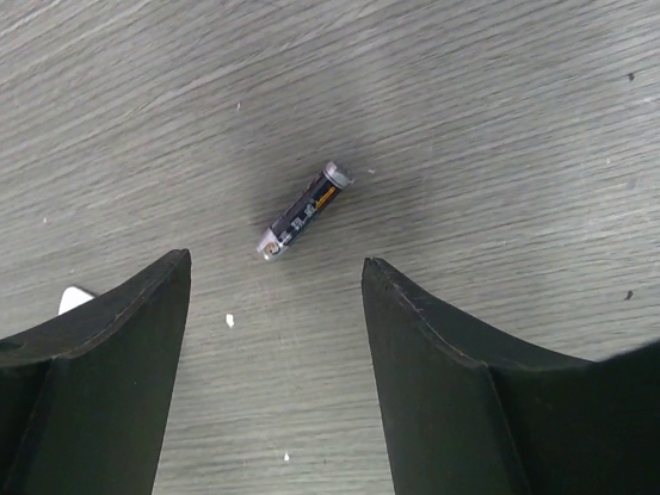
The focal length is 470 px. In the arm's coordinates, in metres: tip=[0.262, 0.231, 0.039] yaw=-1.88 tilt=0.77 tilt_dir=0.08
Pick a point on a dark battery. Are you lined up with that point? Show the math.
Dark battery: at (333, 179)
Where the gripper would land, going straight down: (299, 250)
Offset right in the picture ≈ 0.014 m
Offset up in the picture ≈ 0.028 m
Picture right, in the arm's axes = (cos(yaw), sin(yaw)) = (cos(-1.88), sin(-1.88)) = (-0.304, -0.953)
Picture up, in the arm's axes = (-sin(yaw), cos(yaw)) = (0.953, -0.304)
Move = offset right × picture right + offset up × picture up = 0.014 × (-0.304, -0.953) + 0.028 × (0.953, -0.304) = (0.022, -0.022) m
Goal = tip + move = (0.262, 0.231) + (0.022, -0.022) = (0.284, 0.209) m
Distance to move = √(0.022² + (-0.022)²) = 0.031 m
Lined up (within 0.02 m)? 0.031 ≥ 0.02, so no
